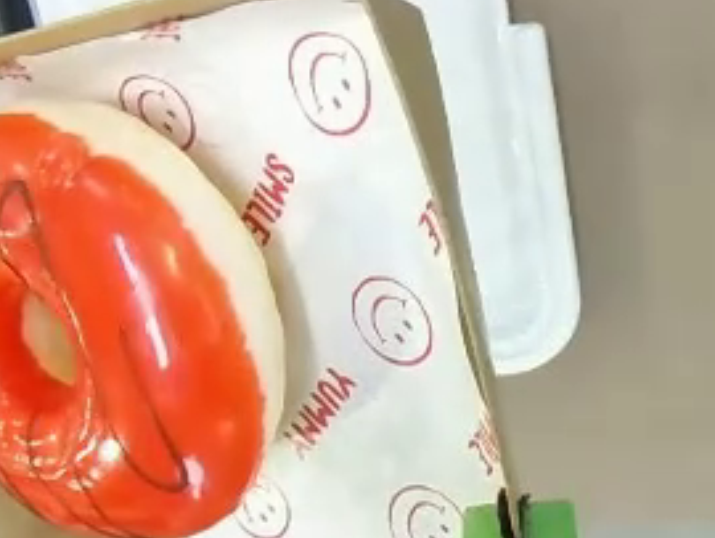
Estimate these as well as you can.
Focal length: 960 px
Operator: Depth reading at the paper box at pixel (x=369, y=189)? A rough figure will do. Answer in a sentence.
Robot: It's roughly 16 centimetres from the lens.
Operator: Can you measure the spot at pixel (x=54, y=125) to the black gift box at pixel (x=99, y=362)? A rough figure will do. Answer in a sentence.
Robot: There isn't a black gift box in this view.
